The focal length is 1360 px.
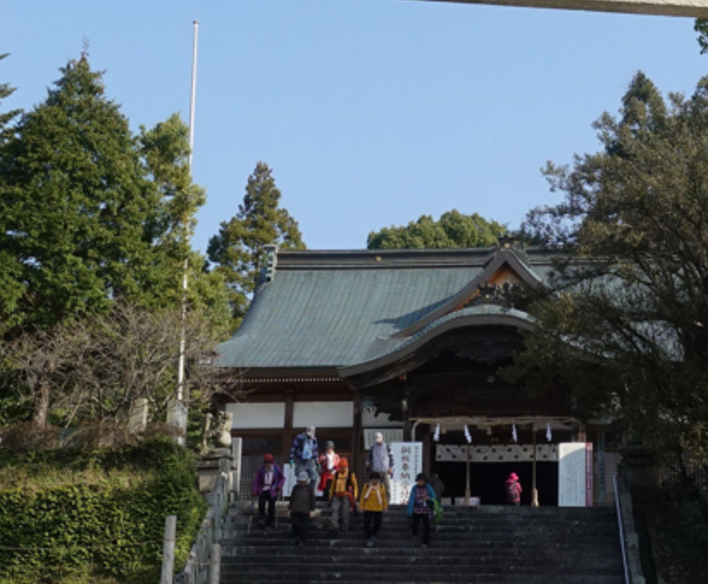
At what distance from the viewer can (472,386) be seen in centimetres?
2861

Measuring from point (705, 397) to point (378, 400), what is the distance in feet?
33.3

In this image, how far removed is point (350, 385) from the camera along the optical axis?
28748 mm

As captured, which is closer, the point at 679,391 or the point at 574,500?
the point at 679,391

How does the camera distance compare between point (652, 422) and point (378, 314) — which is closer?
point (652, 422)

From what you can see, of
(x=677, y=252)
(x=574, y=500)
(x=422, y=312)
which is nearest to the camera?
(x=677, y=252)

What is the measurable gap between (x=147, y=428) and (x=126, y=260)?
5811 mm

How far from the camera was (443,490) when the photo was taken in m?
30.9

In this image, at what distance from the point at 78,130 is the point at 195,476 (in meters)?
10.3

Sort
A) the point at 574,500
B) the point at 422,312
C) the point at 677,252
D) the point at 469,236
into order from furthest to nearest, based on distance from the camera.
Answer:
the point at 469,236 > the point at 422,312 > the point at 574,500 > the point at 677,252

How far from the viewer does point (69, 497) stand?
73.0ft

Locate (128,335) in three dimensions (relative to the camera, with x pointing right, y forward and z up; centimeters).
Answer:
(-440, 2669, -82)

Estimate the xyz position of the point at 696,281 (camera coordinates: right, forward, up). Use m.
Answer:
(5.10, 20.38, 0.17)

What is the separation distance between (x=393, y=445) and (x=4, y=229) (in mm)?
9325

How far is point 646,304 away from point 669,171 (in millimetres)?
2242

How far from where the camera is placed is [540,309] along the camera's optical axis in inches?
854

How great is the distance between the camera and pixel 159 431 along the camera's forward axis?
2411 cm

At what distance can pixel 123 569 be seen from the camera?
21457 mm

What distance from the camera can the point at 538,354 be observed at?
863 inches

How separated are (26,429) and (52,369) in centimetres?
183

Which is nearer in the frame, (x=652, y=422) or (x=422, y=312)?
(x=652, y=422)

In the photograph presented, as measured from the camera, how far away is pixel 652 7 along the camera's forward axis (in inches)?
247

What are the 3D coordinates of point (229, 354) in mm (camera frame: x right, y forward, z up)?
(-2812, 31100, -1378)
